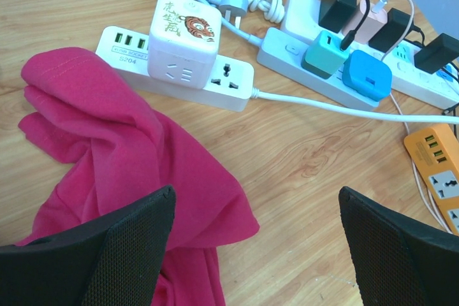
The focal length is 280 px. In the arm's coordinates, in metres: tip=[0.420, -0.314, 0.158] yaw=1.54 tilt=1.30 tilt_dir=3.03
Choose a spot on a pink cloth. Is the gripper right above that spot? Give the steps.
Pink cloth: pixel (95, 127)
Going straight down, the gripper lands at: (223, 219)
Error right in the image ≈ -0.104 m
Error up in the image ≈ 0.054 m
Image right, in the arm's axes = (cos(yaw), sin(yaw)) = (cos(1.54), sin(1.54)) = (0.031, 1.000)
Image up, in the arm's axes = (-sin(yaw), cos(yaw)) = (-1.000, 0.031)
Move = error right × image right + error up × image up = -0.104 × (0.031, 1.000) + 0.054 × (-1.000, 0.031) = (-0.057, -0.102) m
New position = tip + move = (0.420, -0.314) + (-0.057, -0.102) = (0.363, -0.416) m
Distance to move = √((-0.057)² + (-0.102)²) = 0.117 m
Lined up (within 0.02 m)? 0.117 ≥ 0.02, so no
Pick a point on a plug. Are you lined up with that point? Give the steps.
Plug: pixel (326, 57)
Going straight down, the gripper lands at: (223, 219)
Error right in the image ≈ 0.102 m
Error up in the image ≈ 0.190 m
Image right, in the arm's axes = (cos(yaw), sin(yaw)) = (cos(1.54), sin(1.54)) = (0.031, 1.000)
Image up, in the arm's axes = (-sin(yaw), cos(yaw)) = (-1.000, 0.031)
Move = error right × image right + error up × image up = 0.102 × (0.031, 1.000) + 0.190 × (-1.000, 0.031) = (-0.187, 0.108) m
New position = tip + move = (0.420, -0.314) + (-0.187, 0.108) = (0.233, -0.206) m
Distance to move = √((-0.187)² + 0.108²) = 0.216 m
Lined up (within 0.02 m)? 0.216 ≥ 0.02, so no
